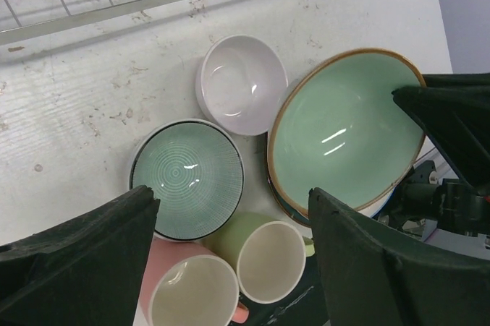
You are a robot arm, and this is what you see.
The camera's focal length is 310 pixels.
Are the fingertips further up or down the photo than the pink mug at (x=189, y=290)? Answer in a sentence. In the photo, the fingertips appear further up.
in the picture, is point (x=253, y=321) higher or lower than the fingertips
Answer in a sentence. Point (x=253, y=321) is lower in the picture.
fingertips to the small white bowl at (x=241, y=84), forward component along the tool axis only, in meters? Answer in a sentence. Only counting the approach direction, the small white bowl at (x=241, y=84) is forward of the fingertip plane by 0.236 meters.
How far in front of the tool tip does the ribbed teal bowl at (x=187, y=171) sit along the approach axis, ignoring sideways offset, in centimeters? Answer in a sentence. Looking down the gripper's axis, the fingertips are behind the ribbed teal bowl at (x=187, y=171) by 11.3 centimeters.
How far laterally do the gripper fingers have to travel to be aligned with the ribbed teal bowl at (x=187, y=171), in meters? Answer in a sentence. To line the gripper up with the ribbed teal bowl at (x=187, y=171), it needs to move 0.052 meters to the left.
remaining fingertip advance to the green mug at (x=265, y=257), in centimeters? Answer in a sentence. The approach-axis offset between the TCP and the green mug at (x=265, y=257) is 5.2 centimeters.
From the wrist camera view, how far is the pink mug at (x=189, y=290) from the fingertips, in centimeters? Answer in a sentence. The distance from the fingertips to the pink mug at (x=189, y=290) is 20.8 centimeters.
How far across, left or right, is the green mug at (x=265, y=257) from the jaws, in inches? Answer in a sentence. The left-right offset of the green mug at (x=265, y=257) with respect to the end effector is 1.2 inches to the right.
